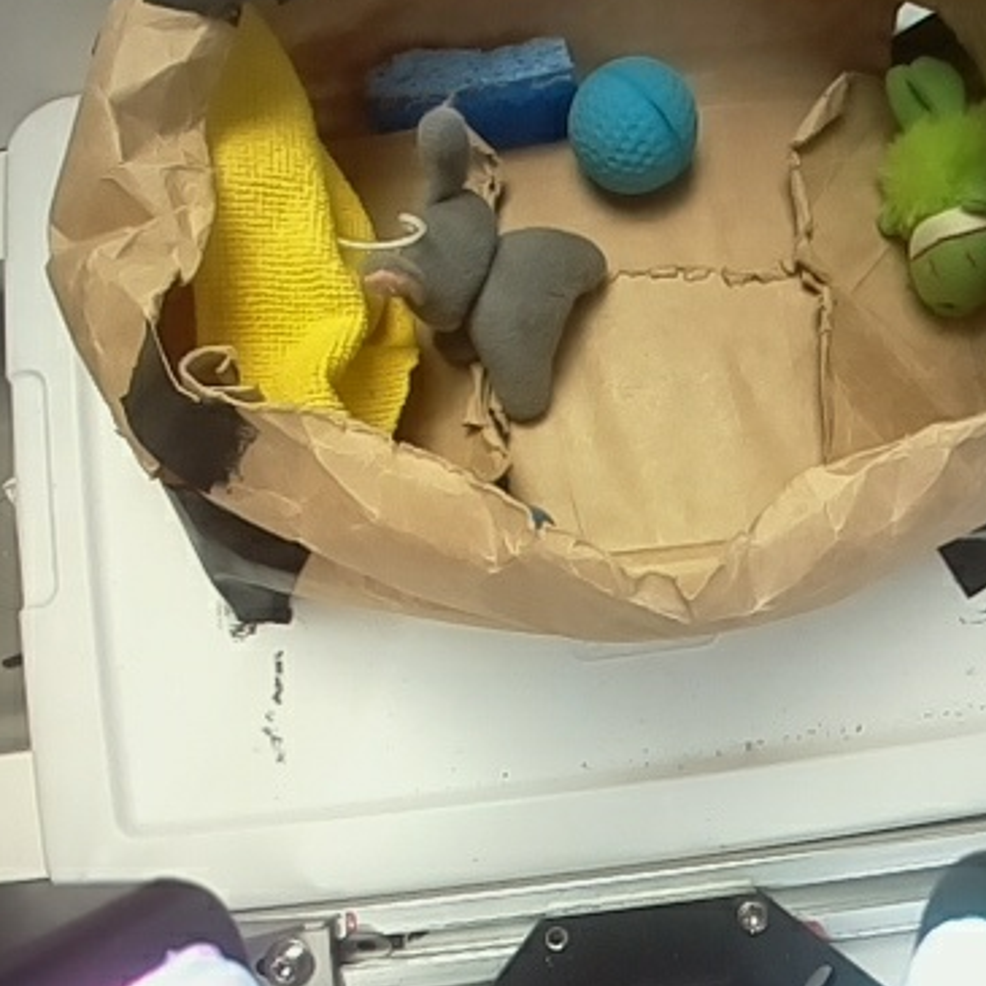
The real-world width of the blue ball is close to 40 millimeters.
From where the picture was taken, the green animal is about 266 millimeters away.
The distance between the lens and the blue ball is 268 millimeters.
